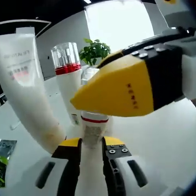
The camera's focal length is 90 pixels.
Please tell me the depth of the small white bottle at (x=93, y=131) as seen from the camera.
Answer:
9.3 centimeters or so.
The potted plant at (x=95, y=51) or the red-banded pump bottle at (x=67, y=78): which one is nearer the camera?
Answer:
Closer: the red-banded pump bottle
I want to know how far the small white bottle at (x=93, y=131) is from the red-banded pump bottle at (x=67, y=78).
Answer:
Approximately 8.6 centimeters.
